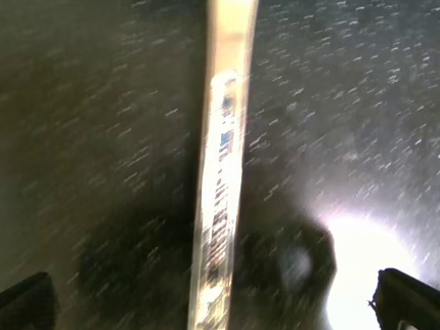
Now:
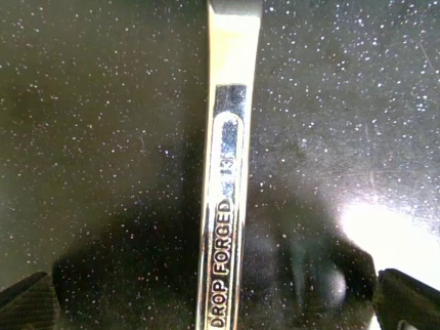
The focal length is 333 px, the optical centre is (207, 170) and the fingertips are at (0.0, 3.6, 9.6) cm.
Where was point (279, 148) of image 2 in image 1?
[272, 110]
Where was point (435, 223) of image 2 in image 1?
[404, 181]
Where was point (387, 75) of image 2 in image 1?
[365, 50]
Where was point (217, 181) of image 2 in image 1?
[217, 136]
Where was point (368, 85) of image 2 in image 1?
[349, 58]
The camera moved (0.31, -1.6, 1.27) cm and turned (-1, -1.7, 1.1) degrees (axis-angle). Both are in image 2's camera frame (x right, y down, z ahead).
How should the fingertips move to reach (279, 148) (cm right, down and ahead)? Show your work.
Match in image 1: (272, 110)
Lens distortion: small
Corrected for the turn = (272, 110) rotated by (1, 1.7, -1.1) degrees = (281, 102)
Disparity in y = 102 − 148 = -46 px
Pixels from centre = 102 − 170 = -68 px
Depth = (focal length × move down − pixels from centre × move ahead) / disparity = (333 × (-1.6) − (-68) × 1.27) / (-46) = (-532.8 − (-86.36)) / (-46) = -446.44 / (-46) = 9.7 cm
Right of the camera = (x − centre x) × depth / focal length = (279 − 207) × 9.7 / 333 = 2.1 cm
Down from the camera = (y − centre y) × depth / focal length = (148 − 170) × 9.7 / 333 = -0.6 cm
Offset = (right, down, depth) − fingertips = (2.1, -0.6, 9.7) − (0.0, 3.6, 9.6) = (2.1, -4.2, 0.1) cm
Would closing now pinch that exact spot? no
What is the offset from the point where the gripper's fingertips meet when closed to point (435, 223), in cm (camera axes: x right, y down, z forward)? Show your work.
Match in image 1: (404, 181)
Lens distortion: small
Corrected for the turn = (404, 181) rotated by (1, 1.7, -1.1) degrees = (418, 171)
Disparity in y = 171 − 223 = -52 px
Pixels from centre = 171 − 170 = 1 px
Depth = (focal length × move down − pixels from centre × move ahead) / disparity = (333 × (-1.6) − 1 × 1.27) / (-52) = (-532.8 − 1.27) / (-52) = -534.07 / (-52) = 10.3 cm
Right of the camera = (x − centre x) × depth / focal length = (435 − 207) × 10.3 / 333 = 7.1 cm
Down from the camera = (y − centre y) × depth / focal length = (223 − 170) × 10.3 / 333 = 1.6 cm
Offset = (right, down, depth) − fingertips = (7.1, 1.6, 10.3) − (0.0, 3.6, 9.6) = (7.1, -2.0, 0.7) cm
Would closing now pinch that exact spot? no
